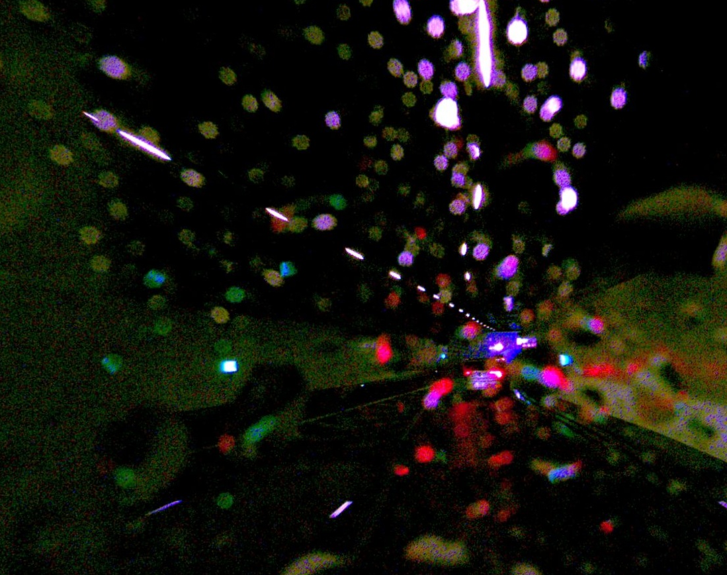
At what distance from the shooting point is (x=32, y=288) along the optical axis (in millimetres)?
3204

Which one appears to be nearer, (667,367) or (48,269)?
(48,269)

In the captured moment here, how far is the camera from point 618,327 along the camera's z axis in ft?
44.0

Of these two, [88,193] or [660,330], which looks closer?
[88,193]

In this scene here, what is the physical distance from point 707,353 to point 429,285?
23904 mm

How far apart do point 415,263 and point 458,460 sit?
1606 cm

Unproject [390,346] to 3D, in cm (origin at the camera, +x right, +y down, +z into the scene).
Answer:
(228, 399, 4442)

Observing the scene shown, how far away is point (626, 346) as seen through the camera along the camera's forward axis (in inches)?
499

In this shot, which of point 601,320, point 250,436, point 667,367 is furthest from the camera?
point 601,320

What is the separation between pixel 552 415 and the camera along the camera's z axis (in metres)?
15.2

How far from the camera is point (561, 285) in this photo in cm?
1991

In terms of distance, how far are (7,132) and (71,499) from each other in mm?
1573

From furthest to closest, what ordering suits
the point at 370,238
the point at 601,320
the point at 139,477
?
1. the point at 370,238
2. the point at 601,320
3. the point at 139,477

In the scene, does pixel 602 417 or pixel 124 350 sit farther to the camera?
pixel 602 417

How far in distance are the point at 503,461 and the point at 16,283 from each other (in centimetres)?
724

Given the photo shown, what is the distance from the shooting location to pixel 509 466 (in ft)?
27.8

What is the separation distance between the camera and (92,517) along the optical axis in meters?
3.35

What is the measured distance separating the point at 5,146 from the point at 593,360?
14694mm

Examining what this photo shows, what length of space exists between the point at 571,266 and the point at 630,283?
582cm

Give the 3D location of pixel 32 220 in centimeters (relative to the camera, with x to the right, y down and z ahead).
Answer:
(-133, -26, 325)

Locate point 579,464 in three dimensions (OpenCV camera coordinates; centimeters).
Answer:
(303, 243, 839)

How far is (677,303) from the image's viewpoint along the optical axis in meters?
9.57

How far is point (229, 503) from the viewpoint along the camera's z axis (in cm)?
719
